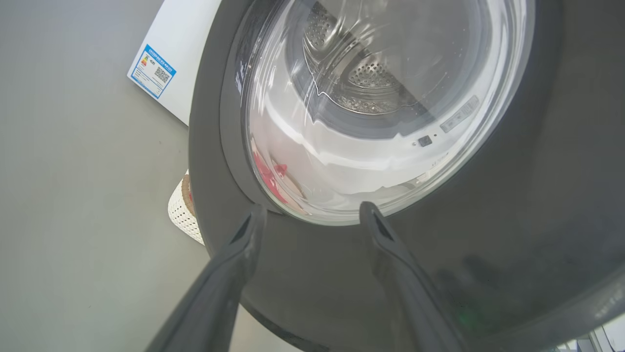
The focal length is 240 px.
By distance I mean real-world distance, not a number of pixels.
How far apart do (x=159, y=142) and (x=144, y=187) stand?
112 mm

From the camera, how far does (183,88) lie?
494 millimetres

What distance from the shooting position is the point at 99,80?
1.509 ft

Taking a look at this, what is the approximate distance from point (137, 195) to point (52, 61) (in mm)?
282

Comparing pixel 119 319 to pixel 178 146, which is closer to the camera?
pixel 119 319

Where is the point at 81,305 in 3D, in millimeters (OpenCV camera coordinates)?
(-390, 203, 379)

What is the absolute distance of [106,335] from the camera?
396mm

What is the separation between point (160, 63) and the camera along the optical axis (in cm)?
45.9

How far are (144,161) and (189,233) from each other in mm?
183

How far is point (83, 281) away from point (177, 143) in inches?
12.87

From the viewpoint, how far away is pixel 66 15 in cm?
42.8

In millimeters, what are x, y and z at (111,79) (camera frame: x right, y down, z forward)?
(-418, -221, 478)

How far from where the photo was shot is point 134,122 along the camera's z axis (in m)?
0.50

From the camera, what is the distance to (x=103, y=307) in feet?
1.31

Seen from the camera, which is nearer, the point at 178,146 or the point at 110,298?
the point at 110,298

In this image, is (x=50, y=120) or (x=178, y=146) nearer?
(x=50, y=120)

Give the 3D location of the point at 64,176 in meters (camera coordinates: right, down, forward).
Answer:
(-0.428, -0.015, 0.391)

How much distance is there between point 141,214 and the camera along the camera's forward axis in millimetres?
474

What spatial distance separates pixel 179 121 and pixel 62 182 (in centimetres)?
26.8

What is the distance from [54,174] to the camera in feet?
1.25

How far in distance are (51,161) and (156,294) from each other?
0.984ft
